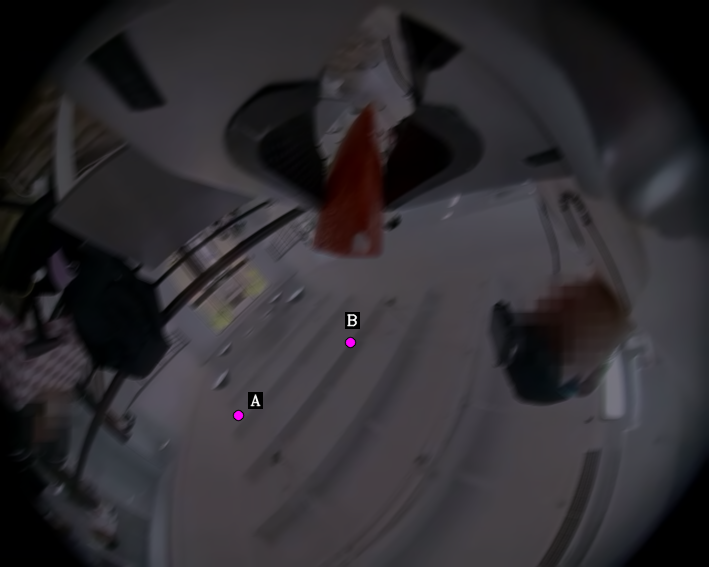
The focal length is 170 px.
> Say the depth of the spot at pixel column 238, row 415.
Approximately 249cm.
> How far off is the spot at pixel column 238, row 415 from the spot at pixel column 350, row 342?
Approximately 274cm.
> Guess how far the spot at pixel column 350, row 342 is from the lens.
Approximately 268cm.
